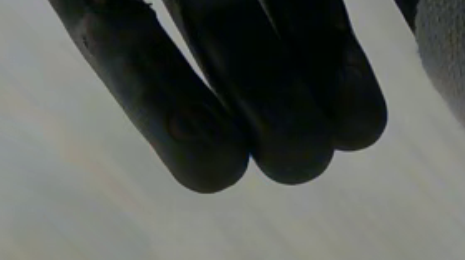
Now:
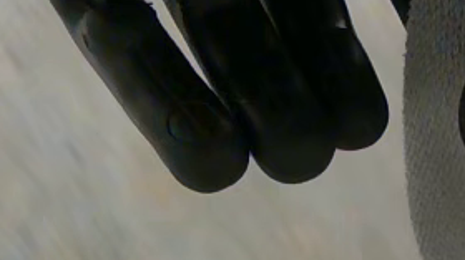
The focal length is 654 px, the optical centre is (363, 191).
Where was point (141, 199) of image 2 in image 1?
out of view
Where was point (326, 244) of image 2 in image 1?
[183, 251]
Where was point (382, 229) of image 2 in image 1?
[231, 222]
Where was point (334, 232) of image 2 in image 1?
[187, 238]
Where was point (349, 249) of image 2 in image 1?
[206, 249]
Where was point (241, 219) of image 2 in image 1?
[94, 252]
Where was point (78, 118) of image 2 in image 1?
out of view
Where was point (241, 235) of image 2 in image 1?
out of view
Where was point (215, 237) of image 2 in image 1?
out of view
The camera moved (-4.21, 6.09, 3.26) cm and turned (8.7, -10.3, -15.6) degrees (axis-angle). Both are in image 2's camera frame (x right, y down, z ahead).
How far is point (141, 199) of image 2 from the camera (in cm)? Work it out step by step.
Match in image 1: out of view, so can't triangulate
Estimated depth ≈ 51.3 cm
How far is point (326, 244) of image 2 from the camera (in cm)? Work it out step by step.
Match in image 1: (183, 251)
Lens distortion: small
Corrected for the turn = (183, 251) rotated by (-8.7, 10.3, 15.6) degrees = (279, 314)
Parallax in y = 314 − 244 = 70 px
Pixels from centre = 314 − 191 = 123 px
Depth = (focal length × move down − pixels from centre × move ahead) ÷ parallax = (654 × 6.09 − 123 × 3.26) ÷ 70 = (3982.86 − 400.98) ÷ 70 = 3581.88 ÷ 70 = 51.2 cm
